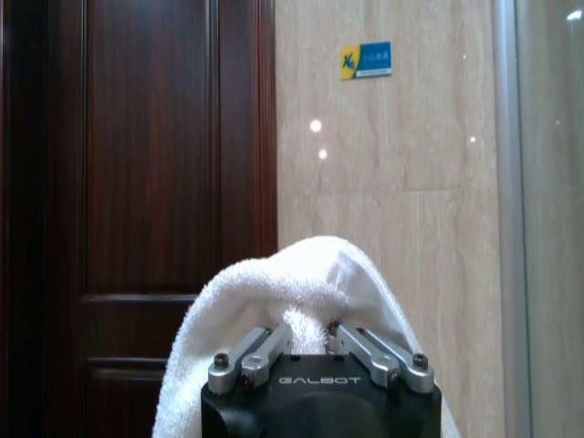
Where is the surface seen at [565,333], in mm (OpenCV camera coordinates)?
(559, 170, 605)

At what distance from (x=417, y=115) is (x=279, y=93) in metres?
0.333

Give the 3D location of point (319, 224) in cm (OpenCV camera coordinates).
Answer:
(6.1, 0.1, 71.7)

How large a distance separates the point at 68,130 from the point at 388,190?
0.966 m

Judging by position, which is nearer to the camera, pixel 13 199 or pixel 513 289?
pixel 513 289

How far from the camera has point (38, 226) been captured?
890 millimetres

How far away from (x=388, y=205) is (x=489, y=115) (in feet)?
0.898

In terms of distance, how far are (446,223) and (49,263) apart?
1137mm

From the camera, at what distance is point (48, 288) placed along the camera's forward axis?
90.6 cm

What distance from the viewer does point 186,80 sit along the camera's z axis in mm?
879

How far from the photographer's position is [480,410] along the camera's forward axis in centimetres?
65.9

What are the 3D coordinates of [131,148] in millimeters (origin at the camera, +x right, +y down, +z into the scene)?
(-494, -171, 892)

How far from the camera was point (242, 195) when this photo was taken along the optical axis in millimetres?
843

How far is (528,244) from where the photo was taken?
2.046 feet

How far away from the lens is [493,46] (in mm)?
675

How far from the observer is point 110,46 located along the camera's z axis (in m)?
0.910

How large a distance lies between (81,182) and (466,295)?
1.099m

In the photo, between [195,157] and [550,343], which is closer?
[550,343]

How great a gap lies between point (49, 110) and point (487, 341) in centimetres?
131.9

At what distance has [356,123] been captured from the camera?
711 millimetres
